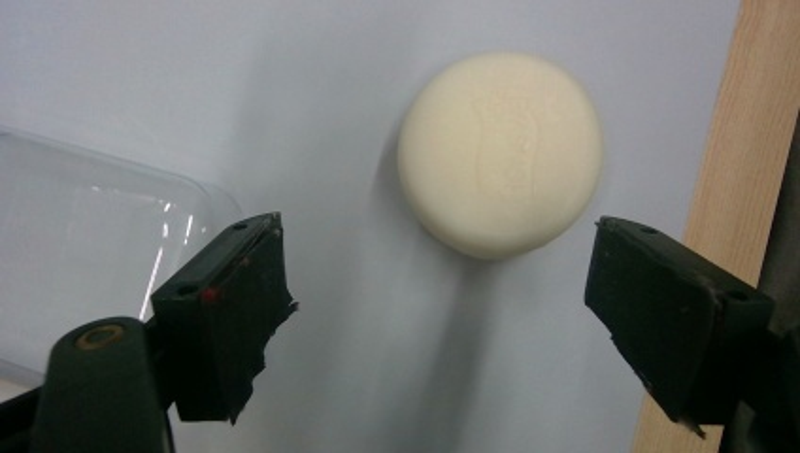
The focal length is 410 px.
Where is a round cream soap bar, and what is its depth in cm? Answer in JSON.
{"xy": [500, 146], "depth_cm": 12.2}
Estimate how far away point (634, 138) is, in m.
0.15
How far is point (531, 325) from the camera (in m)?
0.15
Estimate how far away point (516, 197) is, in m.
0.12
